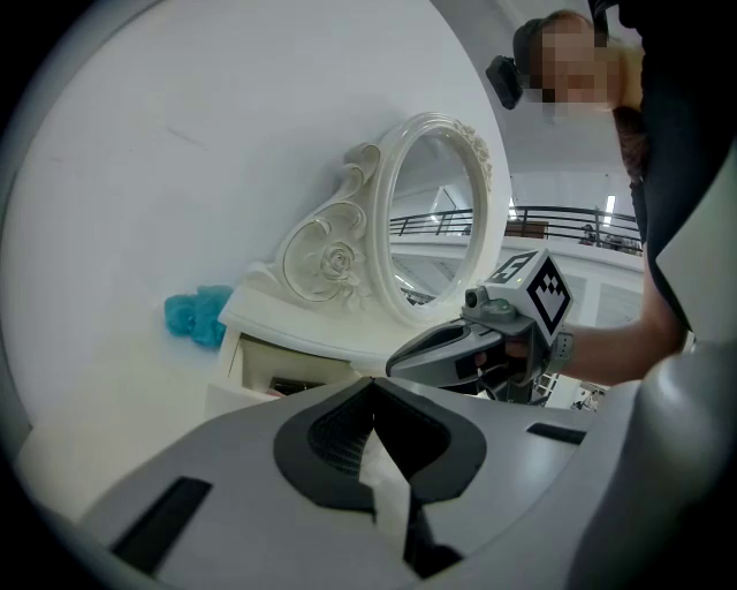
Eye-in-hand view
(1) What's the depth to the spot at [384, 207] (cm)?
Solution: 30.8 cm, roughly.
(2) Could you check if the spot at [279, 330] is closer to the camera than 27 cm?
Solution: yes
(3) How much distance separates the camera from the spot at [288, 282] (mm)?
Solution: Roughly 252 mm.
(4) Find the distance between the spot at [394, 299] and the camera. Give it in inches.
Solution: 14.8 in from the camera.
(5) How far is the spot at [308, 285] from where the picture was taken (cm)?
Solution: About 27.7 cm.
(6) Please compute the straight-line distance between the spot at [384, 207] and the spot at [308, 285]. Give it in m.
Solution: Around 0.198 m, point to point.
